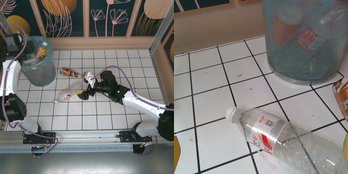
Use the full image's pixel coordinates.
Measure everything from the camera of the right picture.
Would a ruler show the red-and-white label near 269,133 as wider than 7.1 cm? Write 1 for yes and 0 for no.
0

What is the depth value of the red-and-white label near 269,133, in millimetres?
284 mm

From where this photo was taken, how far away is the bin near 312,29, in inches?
12.4 in

